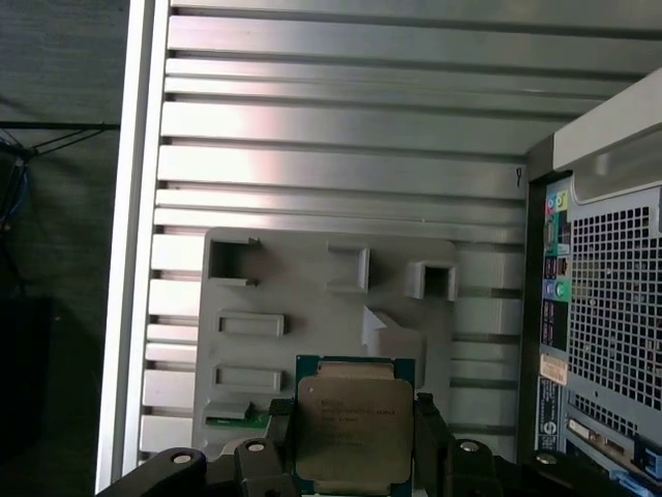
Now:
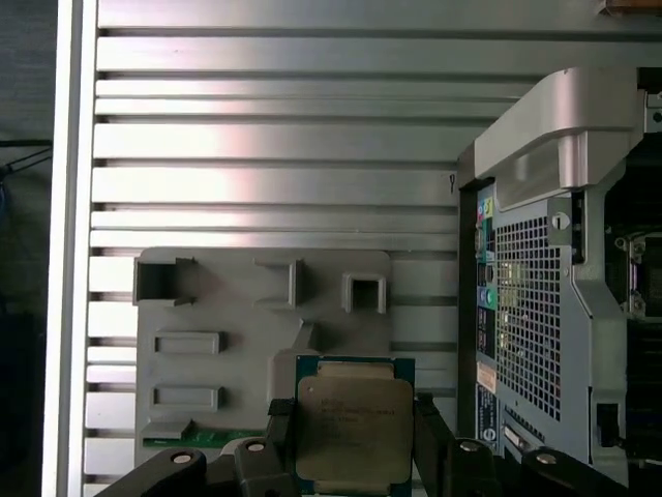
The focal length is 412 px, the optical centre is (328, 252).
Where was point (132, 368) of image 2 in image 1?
[193, 347]
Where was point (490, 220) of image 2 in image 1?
[564, 213]
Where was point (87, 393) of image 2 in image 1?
[145, 371]
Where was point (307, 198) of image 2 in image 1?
[374, 185]
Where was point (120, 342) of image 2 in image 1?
[181, 321]
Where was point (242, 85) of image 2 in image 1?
[312, 69]
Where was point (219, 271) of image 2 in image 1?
[284, 254]
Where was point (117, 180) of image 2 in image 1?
[184, 159]
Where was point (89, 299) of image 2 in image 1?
[151, 277]
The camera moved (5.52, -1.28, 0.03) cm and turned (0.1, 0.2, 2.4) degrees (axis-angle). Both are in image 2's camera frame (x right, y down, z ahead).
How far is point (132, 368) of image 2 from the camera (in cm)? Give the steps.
Same point in image 1: (193, 347)
Lens distortion: small
Without the rotation = (193, 347) rotated by (-0.1, -0.2, -2.4) degrees = (195, 353)
Shift in x = 195 - 132 = 63 px
Pixels from centre = 195 - 328 = -133 px
Depth = (focal length · move right - pixels from centre · move ahead) / shift = (412 · 5.52 - (-133) · 0.03) / 63 = (2274.24 - (-3.99)) / 63 = 2278.23 / 63 = 36.2 cm
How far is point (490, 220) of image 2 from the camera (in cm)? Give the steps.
Same point in image 1: (564, 213)
Lens distortion: small
Without the rotation = (564, 213) rotated by (-0.1, -0.2, -2.4) degrees = (560, 204)
Shift in x = 560 - 490 = 70 px
Pixels from centre = 560 - 328 = 232 px
Depth = (focal length · move right - pixels from centre · move ahead) / shift = (412 · 5.52 - 232 · 0.03) / 70 = (2274.24 - 6.96) / 70 = 2267.28 / 70 = 32.4 cm
